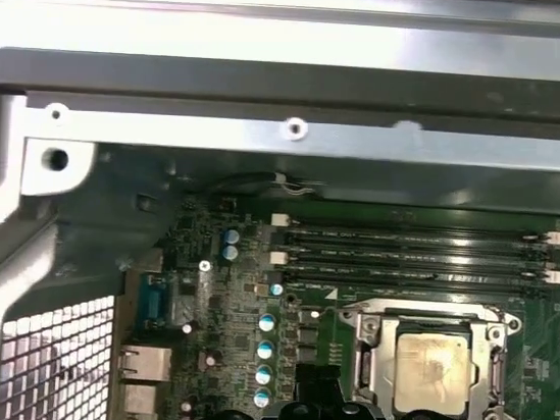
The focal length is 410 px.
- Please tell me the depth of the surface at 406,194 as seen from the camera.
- About 20.6 cm.
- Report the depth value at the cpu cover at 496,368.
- About 21.4 cm.
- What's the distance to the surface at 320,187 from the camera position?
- About 20.9 cm.
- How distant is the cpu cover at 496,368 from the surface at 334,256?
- About 10.8 cm.
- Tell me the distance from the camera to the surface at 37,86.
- About 8.6 cm.
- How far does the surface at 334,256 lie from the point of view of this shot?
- About 22.8 cm.
